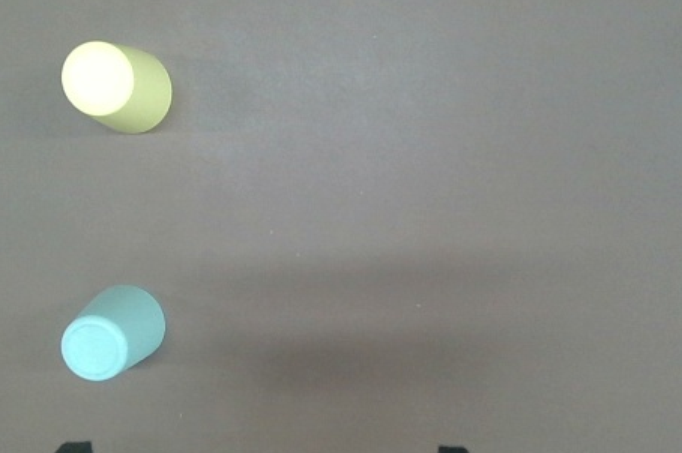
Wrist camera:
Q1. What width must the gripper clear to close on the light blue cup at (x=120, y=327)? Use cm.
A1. ~6.5 cm

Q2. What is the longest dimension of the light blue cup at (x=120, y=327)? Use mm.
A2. ~97 mm

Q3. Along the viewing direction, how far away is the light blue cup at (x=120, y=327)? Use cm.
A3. ~48.1 cm

